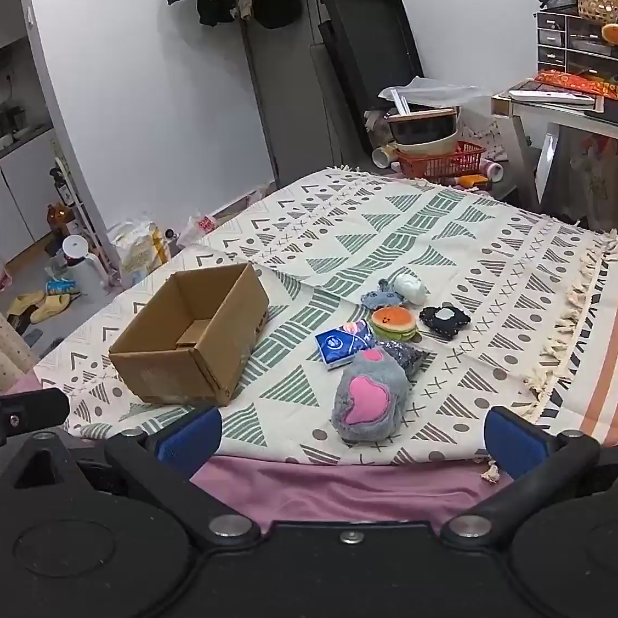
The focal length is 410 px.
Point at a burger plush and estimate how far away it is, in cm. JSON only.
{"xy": [393, 322], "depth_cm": 51.2}
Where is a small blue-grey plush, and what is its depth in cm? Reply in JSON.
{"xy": [381, 295], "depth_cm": 57.6}
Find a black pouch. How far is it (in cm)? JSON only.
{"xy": [444, 319], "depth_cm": 53.2}
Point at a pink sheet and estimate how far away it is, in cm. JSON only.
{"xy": [340, 483], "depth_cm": 40.3}
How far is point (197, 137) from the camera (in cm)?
162.6
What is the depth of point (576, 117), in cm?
58.9
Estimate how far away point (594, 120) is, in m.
0.566
